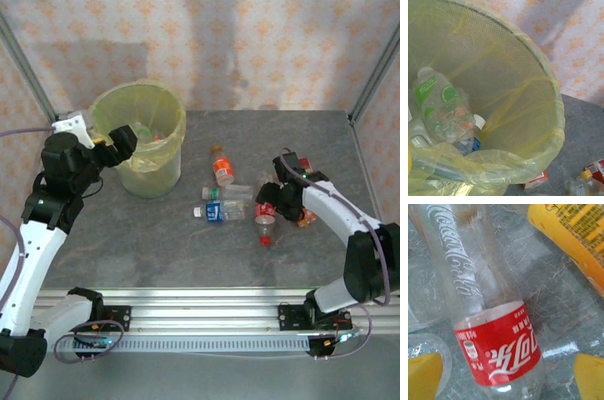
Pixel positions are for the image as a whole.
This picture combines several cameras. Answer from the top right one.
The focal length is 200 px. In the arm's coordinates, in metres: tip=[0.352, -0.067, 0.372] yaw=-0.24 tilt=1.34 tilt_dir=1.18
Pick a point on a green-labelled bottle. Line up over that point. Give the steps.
Green-labelled bottle: pixel (440, 103)
Going straight down, the gripper lands at: (450, 195)
Gap right in the image ≈ -0.009 m
Gap up in the image ≈ 0.151 m
Image right, in the arm's axes = (cos(yaw), sin(yaw)) = (cos(-0.24), sin(-0.24)) = (0.971, -0.238)
Image up, in the arm's axes = (-sin(yaw), cos(yaw)) = (0.238, 0.971)
Move = gap right * image right + gap up * image up = -0.009 * (0.971, -0.238) + 0.151 * (0.238, 0.971) = (0.027, 0.149) m
New position = tip + move = (0.352, -0.067) + (0.027, 0.149) = (0.379, 0.082) m
Length of the move = sqrt(0.027^2 + 0.149^2) = 0.151 m
Lined up already (within 0.02 m)? 0.151 >= 0.02, so no
